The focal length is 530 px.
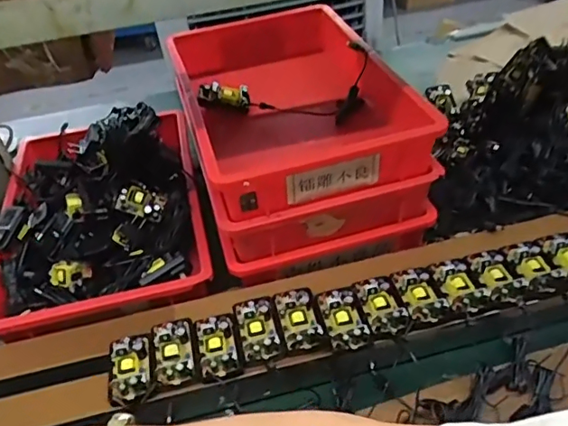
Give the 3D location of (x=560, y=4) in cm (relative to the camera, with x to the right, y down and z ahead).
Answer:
(54.2, -40.8, 103.7)

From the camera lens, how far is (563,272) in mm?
605

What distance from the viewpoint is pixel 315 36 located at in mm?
847

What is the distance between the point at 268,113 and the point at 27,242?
383 mm

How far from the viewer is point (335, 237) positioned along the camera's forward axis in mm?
690

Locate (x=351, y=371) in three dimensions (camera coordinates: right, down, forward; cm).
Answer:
(8.0, 18.7, 62.6)

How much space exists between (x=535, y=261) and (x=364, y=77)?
360 millimetres

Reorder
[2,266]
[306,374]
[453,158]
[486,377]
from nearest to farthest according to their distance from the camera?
[486,377] → [306,374] → [2,266] → [453,158]

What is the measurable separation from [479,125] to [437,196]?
163 mm

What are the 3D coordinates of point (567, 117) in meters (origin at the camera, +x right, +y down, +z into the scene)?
(0.410, -0.138, 0.765)

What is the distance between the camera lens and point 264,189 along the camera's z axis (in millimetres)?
608

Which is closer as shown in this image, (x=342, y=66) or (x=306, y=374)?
(x=306, y=374)

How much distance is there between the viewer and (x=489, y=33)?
1109mm

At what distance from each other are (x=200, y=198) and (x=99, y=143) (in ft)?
0.659

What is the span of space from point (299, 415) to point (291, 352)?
166 mm

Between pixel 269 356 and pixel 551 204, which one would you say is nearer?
pixel 269 356

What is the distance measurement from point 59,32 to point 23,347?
37.8cm

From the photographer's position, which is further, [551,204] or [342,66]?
[342,66]

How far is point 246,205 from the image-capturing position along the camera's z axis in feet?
2.028

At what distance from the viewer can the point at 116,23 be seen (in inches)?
19.64

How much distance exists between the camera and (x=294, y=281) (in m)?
0.687

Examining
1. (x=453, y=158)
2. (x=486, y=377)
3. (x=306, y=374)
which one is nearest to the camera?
(x=486, y=377)

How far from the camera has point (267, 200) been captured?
62.0cm
